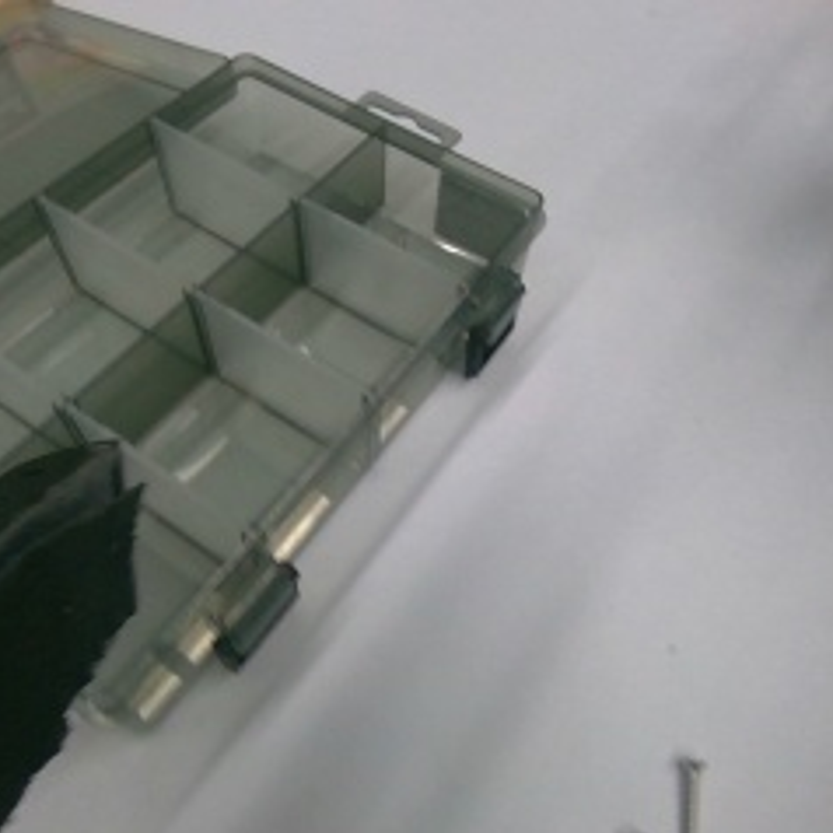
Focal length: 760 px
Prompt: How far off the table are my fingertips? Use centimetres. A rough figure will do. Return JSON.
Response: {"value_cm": 11}

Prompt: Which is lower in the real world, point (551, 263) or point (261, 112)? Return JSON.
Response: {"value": "point (551, 263)"}

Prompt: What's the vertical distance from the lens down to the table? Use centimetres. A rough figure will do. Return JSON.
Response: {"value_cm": 21}

